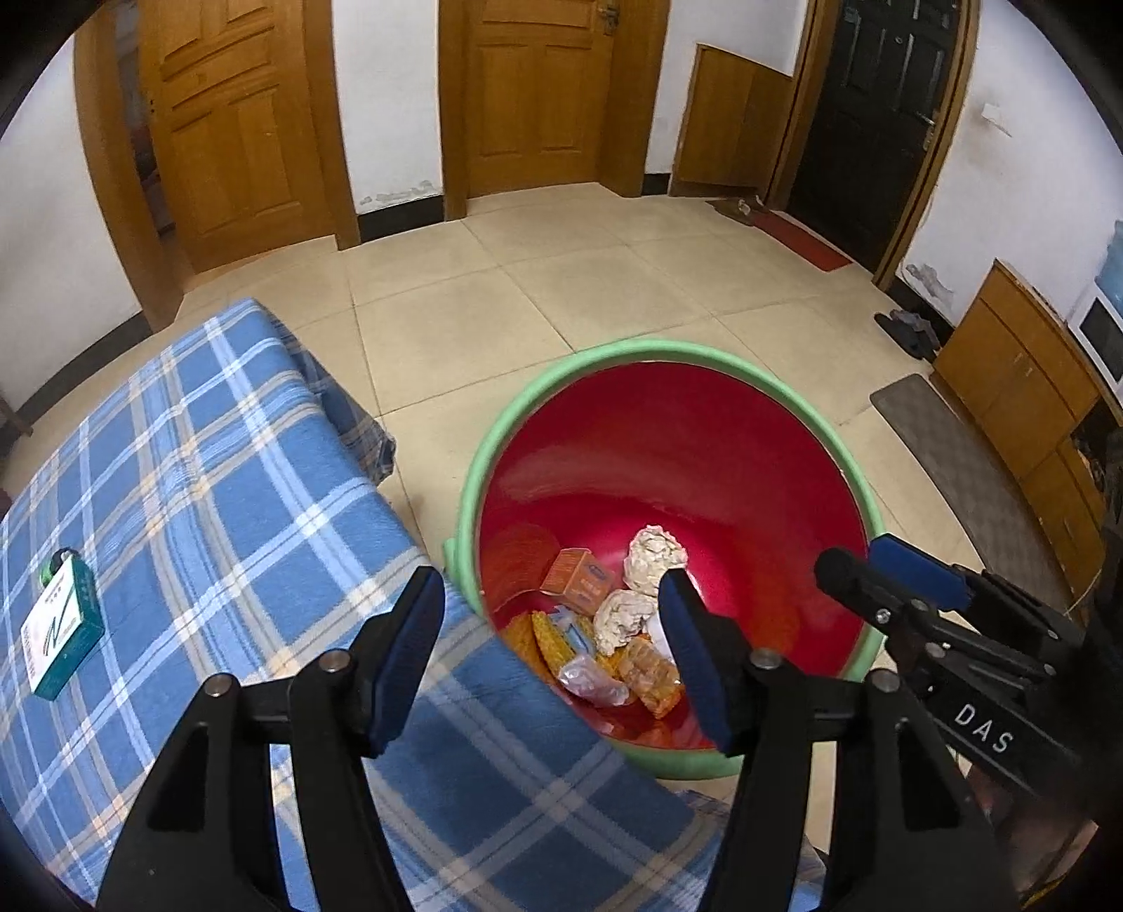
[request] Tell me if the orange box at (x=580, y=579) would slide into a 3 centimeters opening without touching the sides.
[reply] no
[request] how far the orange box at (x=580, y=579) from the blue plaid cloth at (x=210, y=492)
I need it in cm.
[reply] about 30.8 centimeters
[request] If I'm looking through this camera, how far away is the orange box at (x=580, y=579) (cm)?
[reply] about 38.5 centimeters
